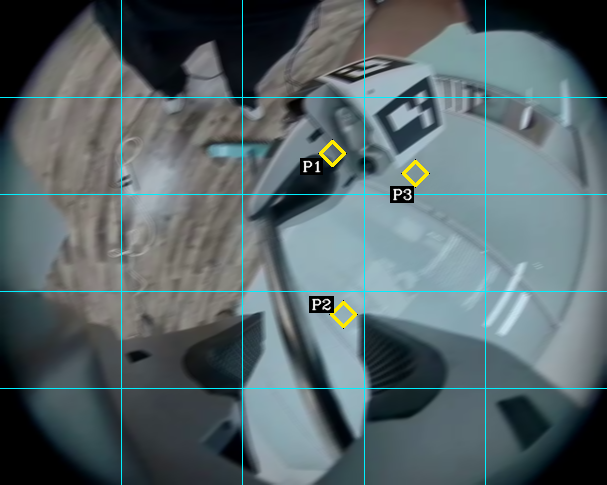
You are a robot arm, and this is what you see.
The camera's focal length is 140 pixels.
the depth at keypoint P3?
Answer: 32.2 inches
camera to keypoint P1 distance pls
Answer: 4.4 inches
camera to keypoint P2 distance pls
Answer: 37.3 inches
